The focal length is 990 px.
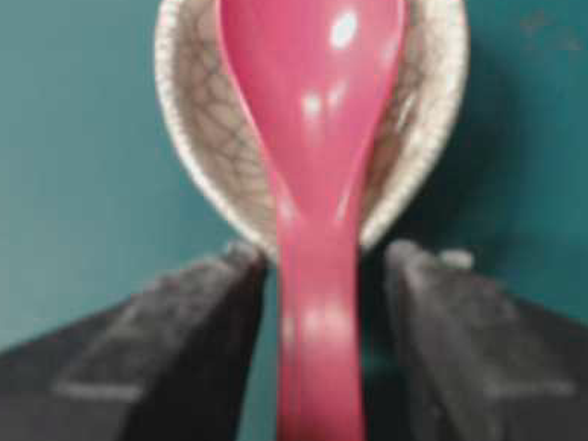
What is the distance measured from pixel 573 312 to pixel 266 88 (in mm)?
76

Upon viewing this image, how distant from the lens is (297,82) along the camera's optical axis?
7.83 inches

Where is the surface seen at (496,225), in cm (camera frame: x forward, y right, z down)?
(20.7, 4.3, 0.1)

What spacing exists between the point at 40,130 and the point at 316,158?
0.238 ft

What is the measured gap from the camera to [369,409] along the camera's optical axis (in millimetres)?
188

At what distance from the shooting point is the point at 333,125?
0.194 m

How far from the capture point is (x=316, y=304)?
0.580ft

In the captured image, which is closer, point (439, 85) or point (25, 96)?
point (439, 85)

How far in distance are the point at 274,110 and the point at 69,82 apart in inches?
2.48

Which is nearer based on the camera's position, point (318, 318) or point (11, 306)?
point (318, 318)

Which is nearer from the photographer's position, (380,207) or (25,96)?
(380,207)

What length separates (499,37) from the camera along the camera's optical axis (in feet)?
0.768

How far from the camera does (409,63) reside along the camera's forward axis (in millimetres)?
209

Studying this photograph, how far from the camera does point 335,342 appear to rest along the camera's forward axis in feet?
0.566

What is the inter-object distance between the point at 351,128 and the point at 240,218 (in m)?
0.028

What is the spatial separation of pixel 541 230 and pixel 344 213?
4.7 cm

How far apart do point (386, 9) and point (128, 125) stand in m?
0.066

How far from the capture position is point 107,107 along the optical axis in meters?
0.231

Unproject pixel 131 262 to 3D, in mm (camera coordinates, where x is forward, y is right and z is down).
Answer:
(208, -34, 9)

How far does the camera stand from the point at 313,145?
0.633ft

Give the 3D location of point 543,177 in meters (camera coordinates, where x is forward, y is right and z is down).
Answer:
(0.213, 0.054, -0.009)
